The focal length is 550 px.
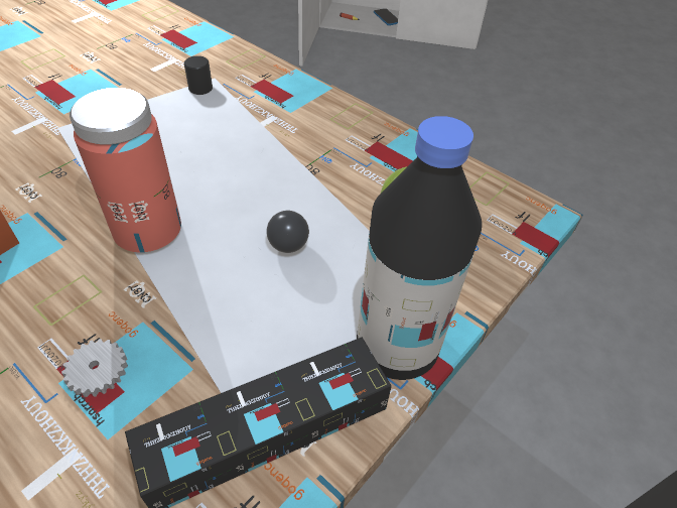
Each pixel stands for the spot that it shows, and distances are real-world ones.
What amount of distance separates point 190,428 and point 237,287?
6.05 inches

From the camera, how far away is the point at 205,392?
422 mm

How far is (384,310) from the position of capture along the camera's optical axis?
1.239ft

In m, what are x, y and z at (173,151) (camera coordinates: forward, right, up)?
(0.612, -0.185, 0.115)

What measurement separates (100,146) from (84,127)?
0.058ft

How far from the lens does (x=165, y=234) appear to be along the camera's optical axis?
1.649 feet

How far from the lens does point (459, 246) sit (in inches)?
12.84

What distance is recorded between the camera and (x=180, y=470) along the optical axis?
344 mm

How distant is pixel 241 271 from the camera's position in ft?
1.646

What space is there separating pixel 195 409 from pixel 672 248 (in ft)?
5.402

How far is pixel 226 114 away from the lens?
66.3 centimetres

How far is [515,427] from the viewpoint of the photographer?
4.014ft

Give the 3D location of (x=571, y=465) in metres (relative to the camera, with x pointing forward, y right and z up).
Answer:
(1.173, 0.498, -0.451)

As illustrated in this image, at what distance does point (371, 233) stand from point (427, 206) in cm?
5.0

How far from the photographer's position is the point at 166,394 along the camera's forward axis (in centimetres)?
41.9

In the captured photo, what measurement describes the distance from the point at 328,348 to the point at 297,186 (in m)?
0.201

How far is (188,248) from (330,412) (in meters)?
0.229

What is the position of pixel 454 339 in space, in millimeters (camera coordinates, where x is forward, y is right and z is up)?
(464, 98, -72)
